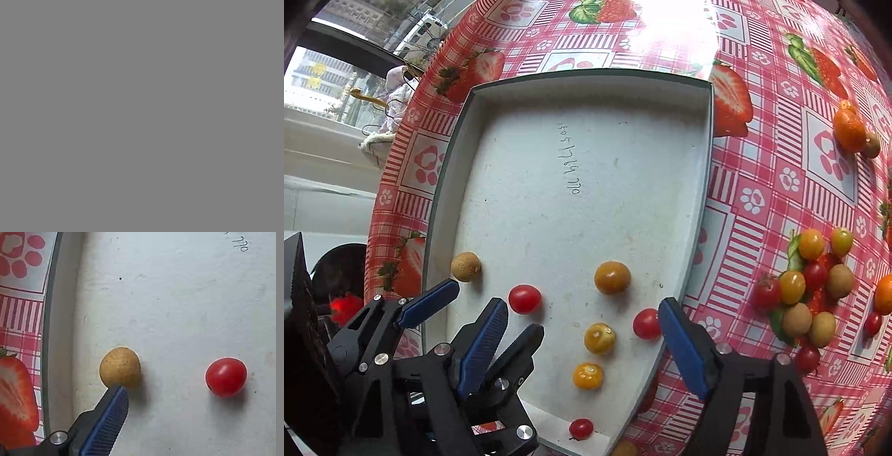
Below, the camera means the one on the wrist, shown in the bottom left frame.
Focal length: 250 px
the tan longan near x=119, y=367 z distance from camera - 13.9 centimeters
distance camera to the point at x=10, y=313 - 17.8 centimeters
the point at x=250, y=399 z-depth - 14.0 centimeters
distance from camera to the point at x=116, y=442 - 16.0 centimeters
the point at x=43, y=276 observed depth - 18.3 centimeters
measured depth of the point at x=12, y=269 - 17.8 centimeters
distance camera to the point at x=7, y=380 - 17.6 centimeters
estimated depth of the point at x=150, y=315 - 16.0 centimeters
